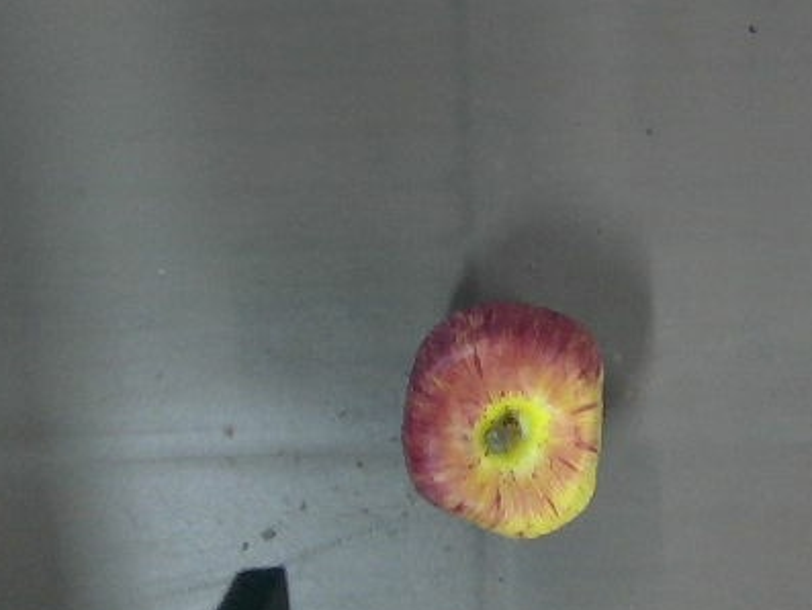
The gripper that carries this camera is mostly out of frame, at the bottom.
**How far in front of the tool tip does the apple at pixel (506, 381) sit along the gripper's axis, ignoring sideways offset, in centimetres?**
11.2 cm

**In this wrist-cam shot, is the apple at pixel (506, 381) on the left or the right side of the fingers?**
left

